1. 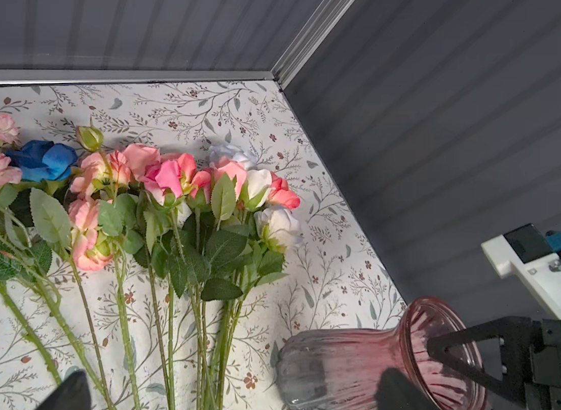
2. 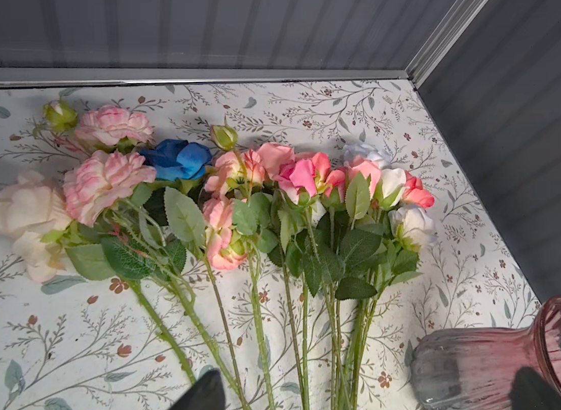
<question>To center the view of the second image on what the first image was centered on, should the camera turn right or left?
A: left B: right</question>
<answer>B</answer>
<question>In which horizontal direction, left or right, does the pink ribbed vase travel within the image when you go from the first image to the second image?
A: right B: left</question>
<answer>A</answer>
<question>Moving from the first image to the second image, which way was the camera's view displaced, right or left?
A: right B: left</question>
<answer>B</answer>
